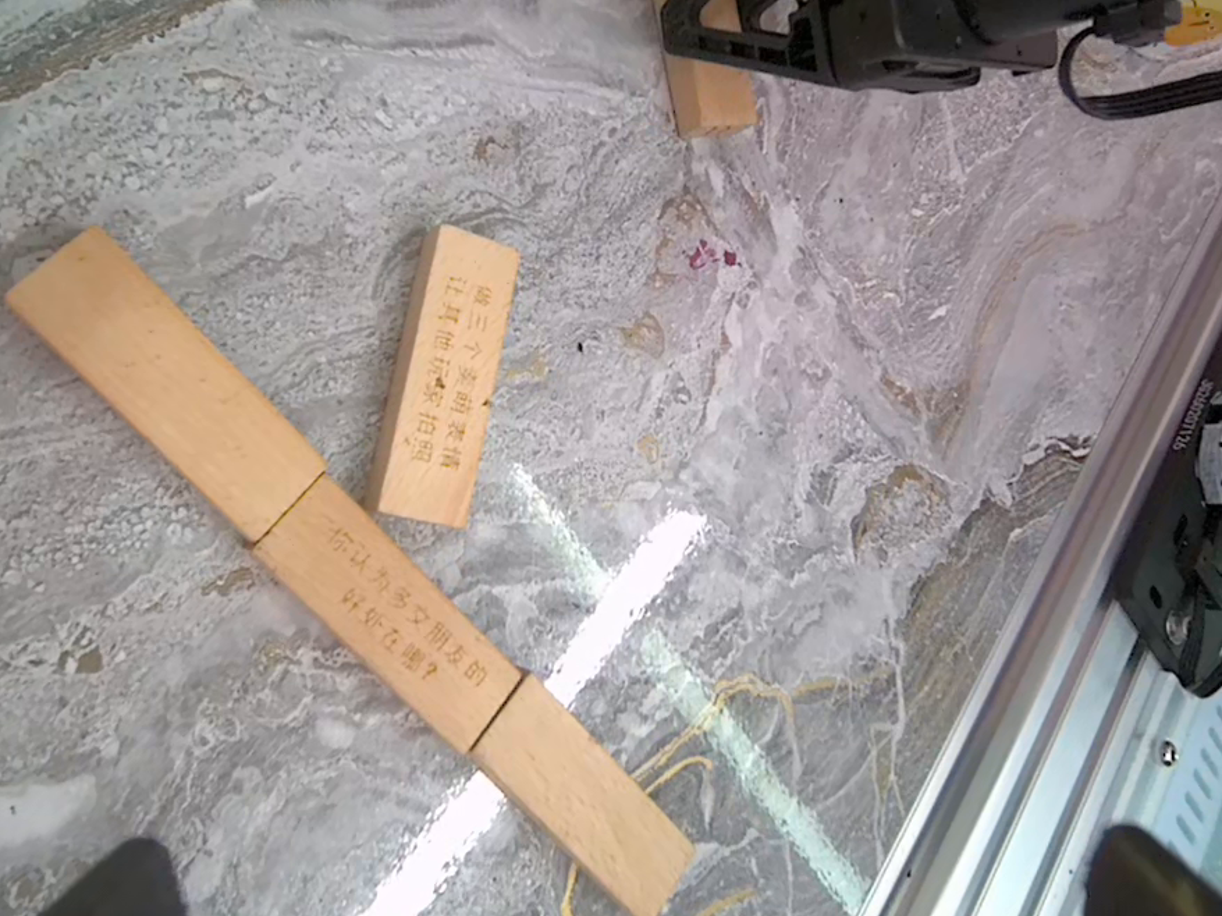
[request] Need to know how long the tan wood building block @ x=465, y=280 is before moving on.
[reply] approx. 0.073 meters
[request] I need the width of the tan wood building block @ x=465, y=280.
[reply] approx. 0.027 meters
[request] Estimate depth: the plain wooden bar @ x=539, y=756.
[reply] approx. 0.253 meters
[request] how far away is the tan wood building block @ x=465, y=280 from the plain wooden bar @ x=539, y=756
[reply] approx. 0.123 meters
